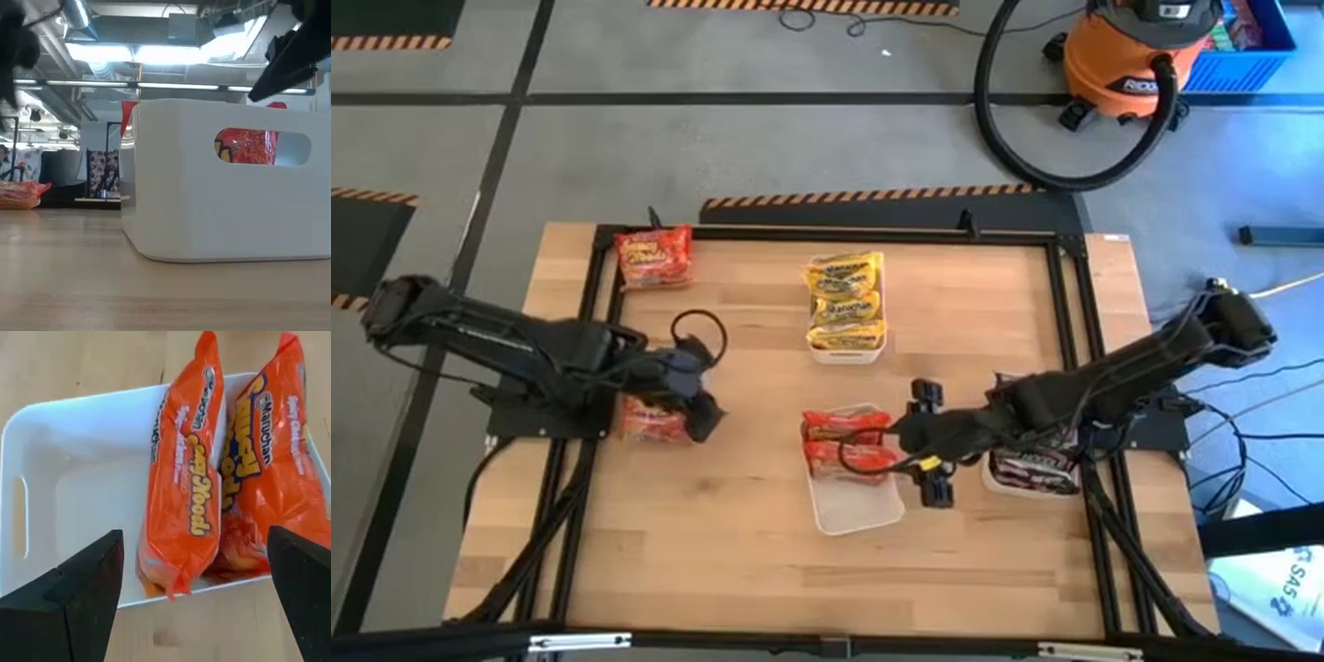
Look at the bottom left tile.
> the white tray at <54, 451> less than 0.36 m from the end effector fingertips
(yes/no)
Yes.
